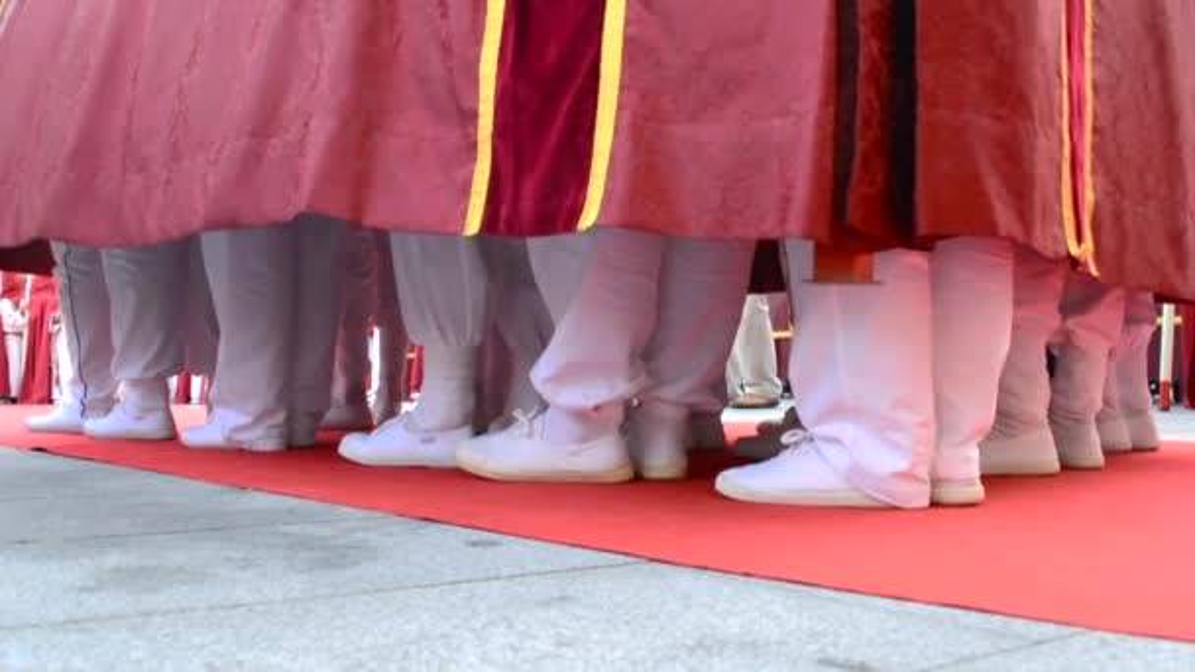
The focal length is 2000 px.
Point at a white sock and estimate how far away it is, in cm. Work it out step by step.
Pixel: (447, 388)
Opposite edges: (435, 431), (455, 348)
Size in pixels = √((455 - 435)² + (431 - 348)²) = 85 px
Physical size ≈ 14.5 cm
Distance = focal length · physical size / size in pixels = 2000 · 14.5 / 85 = 341.2 cm
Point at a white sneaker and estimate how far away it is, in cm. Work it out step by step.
Pixel: (545, 456)
Opposite edges: (456, 450), (629, 462)
Size in pixels = √((629 - 456)² + (462 - 450)²) = 173 px
Physical size ≈ 27.2 cm
Distance = focal length · physical size / size in pixels = 2000 · 27.2 / 173 = 314.5 cm
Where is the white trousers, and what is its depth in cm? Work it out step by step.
Pixel: (867, 372)
Opposite edges: (810, 244), (891, 504)
Size in pixels = √((891 - 810)² + (504 - 244)²) = 272 px
Physical size ≈ 37.8 cm
Distance = focal length · physical size / size in pixels = 2000 · 37.8 / 272 = 277.9 cm
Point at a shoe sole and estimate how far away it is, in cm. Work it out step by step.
Pixel: (551, 476)
Opposite edges: (456, 464), (633, 478)
Size in pixels = √((633 - 456)² + (478 - 464)²) = 178 px
Physical size ≈ 27.9 cm
Distance = focal length · physical size / size in pixels = 2000 · 27.9 / 178 = 313.5 cm
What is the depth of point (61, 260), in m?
4.276
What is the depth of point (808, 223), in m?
2.607
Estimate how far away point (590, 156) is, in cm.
275.0
